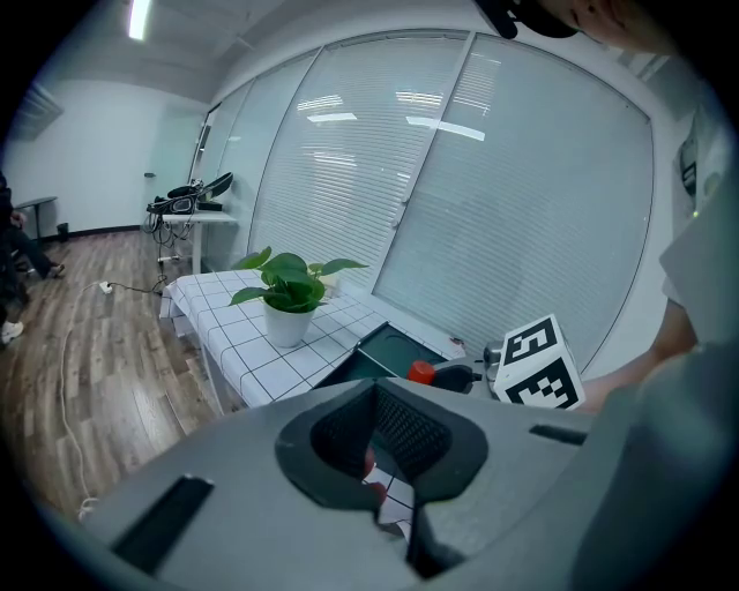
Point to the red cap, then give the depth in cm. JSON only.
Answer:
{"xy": [419, 373], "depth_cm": 19.1}

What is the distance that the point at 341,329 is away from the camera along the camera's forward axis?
47.0cm

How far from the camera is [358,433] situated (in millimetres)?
78

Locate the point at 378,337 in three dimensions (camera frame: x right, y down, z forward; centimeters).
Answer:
(1.5, 9.4, 37.5)

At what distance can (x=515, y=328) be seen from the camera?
590 mm

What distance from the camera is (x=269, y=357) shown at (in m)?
0.295

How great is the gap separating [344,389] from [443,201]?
75.0 centimetres

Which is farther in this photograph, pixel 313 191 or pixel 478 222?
pixel 313 191

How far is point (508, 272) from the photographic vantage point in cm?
57.1

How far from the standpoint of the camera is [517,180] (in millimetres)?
481

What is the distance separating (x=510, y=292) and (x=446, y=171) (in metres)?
0.551

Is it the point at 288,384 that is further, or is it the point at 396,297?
the point at 396,297

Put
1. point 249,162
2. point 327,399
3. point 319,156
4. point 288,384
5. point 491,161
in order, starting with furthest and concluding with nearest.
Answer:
point 249,162
point 319,156
point 491,161
point 288,384
point 327,399

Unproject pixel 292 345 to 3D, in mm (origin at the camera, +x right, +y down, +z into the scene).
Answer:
(-165, 106, 339)

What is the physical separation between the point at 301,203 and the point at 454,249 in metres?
0.855

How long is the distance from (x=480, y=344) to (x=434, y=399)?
0.752 m

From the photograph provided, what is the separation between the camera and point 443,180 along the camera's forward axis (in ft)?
1.975

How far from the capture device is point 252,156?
1.043 meters
